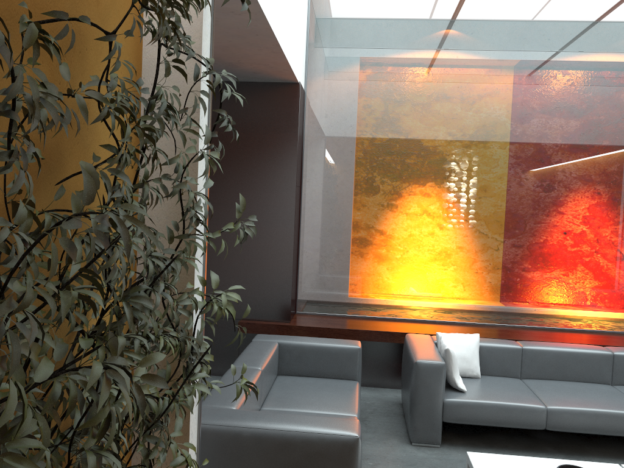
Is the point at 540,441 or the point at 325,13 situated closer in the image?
the point at 540,441

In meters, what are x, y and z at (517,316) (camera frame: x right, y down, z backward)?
(2.17, 0.87, -5.72)

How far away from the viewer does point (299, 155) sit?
5587 mm

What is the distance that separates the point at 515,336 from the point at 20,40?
4.99m

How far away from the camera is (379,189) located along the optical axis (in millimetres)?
5791

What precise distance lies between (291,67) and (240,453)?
3.30 metres

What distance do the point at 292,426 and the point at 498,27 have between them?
4690 mm

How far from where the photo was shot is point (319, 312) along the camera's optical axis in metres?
5.91

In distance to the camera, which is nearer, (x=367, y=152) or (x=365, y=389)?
(x=365, y=389)

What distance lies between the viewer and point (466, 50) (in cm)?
564

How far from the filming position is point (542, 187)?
564cm

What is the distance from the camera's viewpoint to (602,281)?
5626mm

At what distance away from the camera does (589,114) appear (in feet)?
18.2

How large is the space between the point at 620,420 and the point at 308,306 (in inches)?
121

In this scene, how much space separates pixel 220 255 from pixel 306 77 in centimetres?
211

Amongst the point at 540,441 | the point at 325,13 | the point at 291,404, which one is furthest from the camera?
the point at 325,13

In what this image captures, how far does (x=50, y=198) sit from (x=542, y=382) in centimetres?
424

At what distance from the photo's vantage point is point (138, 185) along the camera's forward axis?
1.77 meters

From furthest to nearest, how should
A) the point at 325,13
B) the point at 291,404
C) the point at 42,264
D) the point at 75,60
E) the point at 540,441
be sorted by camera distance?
1. the point at 325,13
2. the point at 540,441
3. the point at 291,404
4. the point at 75,60
5. the point at 42,264

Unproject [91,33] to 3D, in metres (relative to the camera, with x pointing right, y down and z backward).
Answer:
(-0.74, -0.67, -1.81)

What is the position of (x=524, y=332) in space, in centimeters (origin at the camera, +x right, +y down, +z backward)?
(217, 100, -550)

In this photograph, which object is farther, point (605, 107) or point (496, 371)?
point (605, 107)

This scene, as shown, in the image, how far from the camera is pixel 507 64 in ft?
18.4
